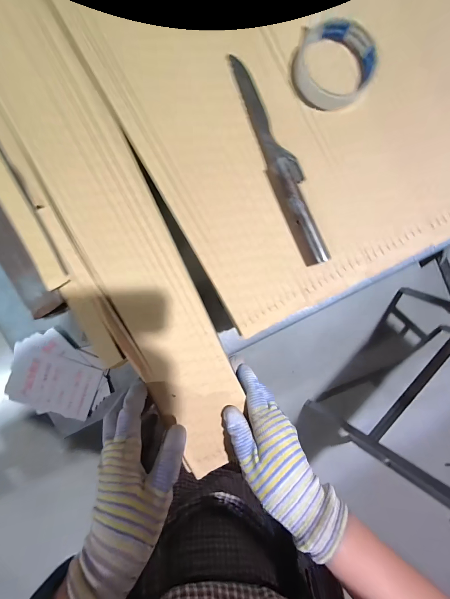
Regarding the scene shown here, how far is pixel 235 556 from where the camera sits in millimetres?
303

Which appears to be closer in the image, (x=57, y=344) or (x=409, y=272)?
(x=57, y=344)

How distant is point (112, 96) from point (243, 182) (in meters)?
0.165

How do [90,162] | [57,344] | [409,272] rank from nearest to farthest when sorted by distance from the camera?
[90,162] < [57,344] < [409,272]

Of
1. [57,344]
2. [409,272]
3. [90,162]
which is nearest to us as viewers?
[90,162]

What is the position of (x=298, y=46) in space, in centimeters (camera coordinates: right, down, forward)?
(8.0, -27.5, 28.4)

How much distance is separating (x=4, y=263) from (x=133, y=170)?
17.4cm

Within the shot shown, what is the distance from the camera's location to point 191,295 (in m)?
0.296

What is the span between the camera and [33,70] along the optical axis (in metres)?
0.267

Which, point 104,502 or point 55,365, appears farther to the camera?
point 55,365

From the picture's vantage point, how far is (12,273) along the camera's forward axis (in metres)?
0.286

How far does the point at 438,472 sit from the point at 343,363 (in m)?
0.797

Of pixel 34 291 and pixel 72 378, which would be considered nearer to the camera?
pixel 34 291

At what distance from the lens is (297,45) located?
0.285 meters

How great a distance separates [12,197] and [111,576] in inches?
13.79

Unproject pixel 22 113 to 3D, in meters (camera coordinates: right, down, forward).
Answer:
(-0.209, -0.192, 0.269)

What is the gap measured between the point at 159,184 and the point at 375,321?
4.436 feet

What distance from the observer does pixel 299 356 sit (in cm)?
139.2

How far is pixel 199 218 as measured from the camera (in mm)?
287

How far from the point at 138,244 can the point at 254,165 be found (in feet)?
0.507

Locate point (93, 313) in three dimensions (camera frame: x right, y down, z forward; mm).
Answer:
(-147, 16, 293)

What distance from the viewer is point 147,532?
21.5 cm

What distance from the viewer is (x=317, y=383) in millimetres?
1370
